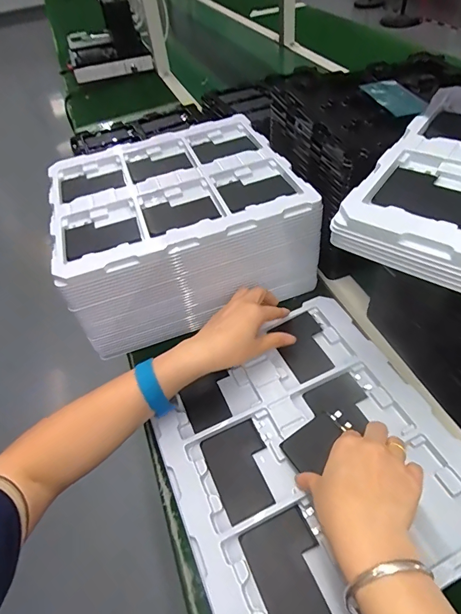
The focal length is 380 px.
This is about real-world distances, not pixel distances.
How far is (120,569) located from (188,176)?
0.751m

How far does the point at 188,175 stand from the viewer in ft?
1.693

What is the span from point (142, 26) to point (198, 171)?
993mm

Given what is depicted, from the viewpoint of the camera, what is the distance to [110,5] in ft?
4.024

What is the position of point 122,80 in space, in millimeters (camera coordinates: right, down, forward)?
(-353, -741, 1235)

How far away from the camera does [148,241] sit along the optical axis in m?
0.438

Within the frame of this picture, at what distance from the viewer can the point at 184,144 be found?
1.917ft

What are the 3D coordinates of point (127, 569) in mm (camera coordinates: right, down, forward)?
(-204, 519, 750)

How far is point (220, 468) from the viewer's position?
39.8cm

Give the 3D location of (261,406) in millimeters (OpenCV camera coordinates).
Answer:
(35, 113, 429)

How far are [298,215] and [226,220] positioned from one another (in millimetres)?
85

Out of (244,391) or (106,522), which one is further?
(106,522)

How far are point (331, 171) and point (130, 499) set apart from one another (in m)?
0.728

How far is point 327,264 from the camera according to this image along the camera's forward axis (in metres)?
0.552

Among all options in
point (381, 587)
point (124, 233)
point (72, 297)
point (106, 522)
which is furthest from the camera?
point (106, 522)

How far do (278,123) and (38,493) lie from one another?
54.8 cm

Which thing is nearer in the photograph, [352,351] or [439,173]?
[439,173]

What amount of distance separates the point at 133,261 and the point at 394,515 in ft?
1.090

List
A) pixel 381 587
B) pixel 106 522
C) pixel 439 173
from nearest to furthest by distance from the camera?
pixel 381 587
pixel 439 173
pixel 106 522

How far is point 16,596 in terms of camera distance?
0.685 metres

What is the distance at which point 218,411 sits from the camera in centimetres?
43.3

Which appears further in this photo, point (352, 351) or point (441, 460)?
point (352, 351)

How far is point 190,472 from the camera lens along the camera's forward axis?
39.1 cm
